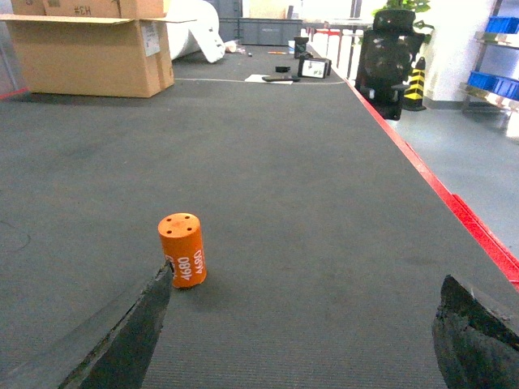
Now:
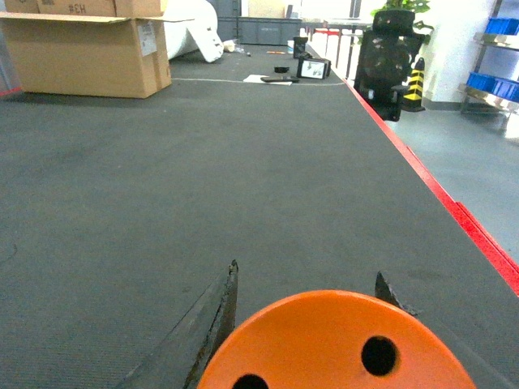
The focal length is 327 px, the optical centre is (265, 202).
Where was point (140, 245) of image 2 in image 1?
[147, 235]
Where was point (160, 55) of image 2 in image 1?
[164, 56]
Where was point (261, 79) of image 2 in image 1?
[262, 79]
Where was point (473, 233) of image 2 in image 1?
[469, 224]
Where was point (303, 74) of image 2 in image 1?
[304, 73]
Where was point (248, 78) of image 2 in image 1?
[249, 77]
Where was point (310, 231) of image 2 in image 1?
[311, 221]
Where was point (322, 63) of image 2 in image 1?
[322, 63]
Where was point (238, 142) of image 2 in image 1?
[241, 138]
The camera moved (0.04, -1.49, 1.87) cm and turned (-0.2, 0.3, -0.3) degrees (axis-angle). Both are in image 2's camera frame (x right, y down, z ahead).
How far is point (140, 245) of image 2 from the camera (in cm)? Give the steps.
In image 1: (147, 235)
Lens distortion: small
With the camera's turn undone = (147, 235) rotated by (0.2, -0.3, 0.3) degrees = (145, 233)
Parallax in y = 233 − 245 = -12 px
Pixels from centre = 233 − 202 = 31 px
Depth = (focal length × move down − pixels from centre × move ahead) / parallax = (327 × (-1.49) − 31 × 1.87) / (-12) = (-487.23 − 57.97) / (-12) = -545.2 / (-12) = 45.4 cm
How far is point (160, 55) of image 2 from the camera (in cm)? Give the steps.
In image 1: (164, 56)
Lens distortion: small
With the camera's turn undone = (164, 56) rotated by (0.2, -0.3, 0.3) degrees = (163, 54)
Parallax in x = 163 − 160 = 3 px, too small to triangulate
Depth by eye ≈ 124.6 cm
